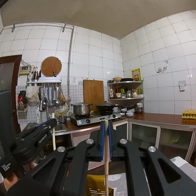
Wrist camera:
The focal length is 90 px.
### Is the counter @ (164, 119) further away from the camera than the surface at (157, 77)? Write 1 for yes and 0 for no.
0

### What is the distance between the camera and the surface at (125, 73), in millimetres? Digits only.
2143

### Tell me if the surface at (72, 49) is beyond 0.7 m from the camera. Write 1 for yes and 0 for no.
1

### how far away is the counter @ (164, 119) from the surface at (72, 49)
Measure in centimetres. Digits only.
193.7

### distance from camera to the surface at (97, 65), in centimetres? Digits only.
182.8

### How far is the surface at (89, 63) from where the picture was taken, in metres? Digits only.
1.744

